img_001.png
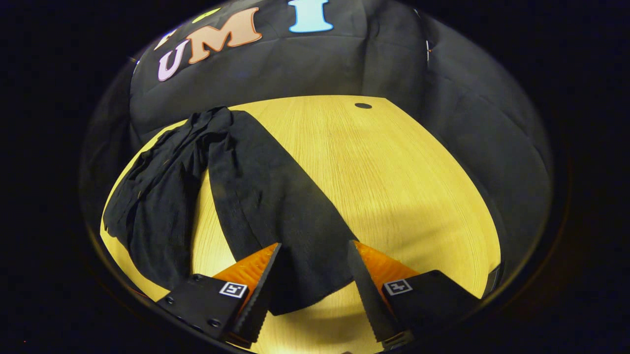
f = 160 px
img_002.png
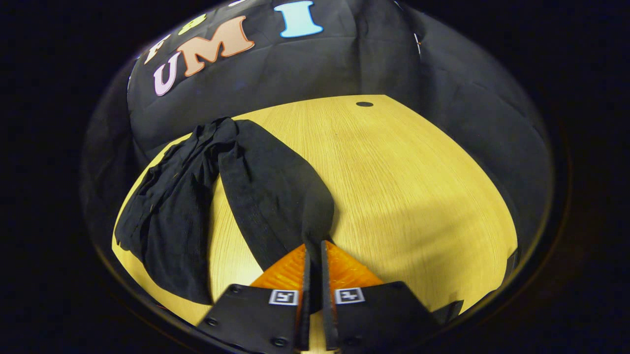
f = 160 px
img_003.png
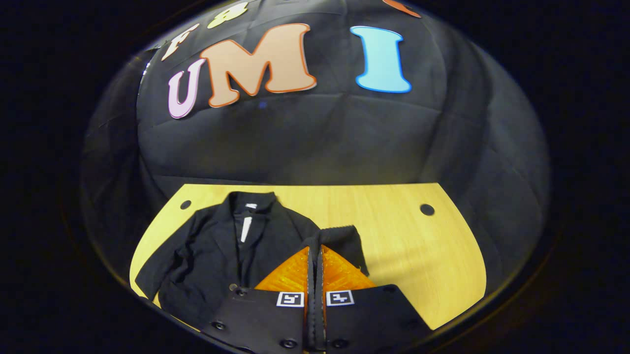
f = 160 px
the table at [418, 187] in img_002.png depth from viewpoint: 0.181 meters.
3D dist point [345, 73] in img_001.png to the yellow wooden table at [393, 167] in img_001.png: 0.508 meters.
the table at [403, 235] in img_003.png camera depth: 0.342 meters.
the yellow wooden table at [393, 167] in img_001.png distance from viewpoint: 0.219 meters.
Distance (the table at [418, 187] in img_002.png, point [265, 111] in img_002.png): 0.549 meters.
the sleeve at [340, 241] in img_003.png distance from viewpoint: 0.177 meters.
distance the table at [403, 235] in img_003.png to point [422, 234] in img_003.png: 0.062 meters.
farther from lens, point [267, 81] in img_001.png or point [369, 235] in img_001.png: Point [267, 81] in img_001.png.
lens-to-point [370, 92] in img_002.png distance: 0.497 meters.
